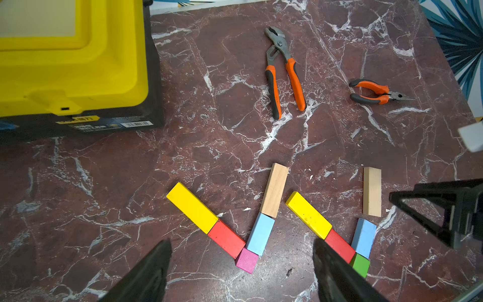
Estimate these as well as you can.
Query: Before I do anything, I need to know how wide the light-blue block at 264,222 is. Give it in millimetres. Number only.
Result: 32
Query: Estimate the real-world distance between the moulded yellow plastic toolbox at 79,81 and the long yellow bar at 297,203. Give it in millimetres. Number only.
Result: 333
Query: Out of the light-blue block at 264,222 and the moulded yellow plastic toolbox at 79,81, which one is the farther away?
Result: light-blue block
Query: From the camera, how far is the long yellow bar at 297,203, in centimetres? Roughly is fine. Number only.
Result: 31
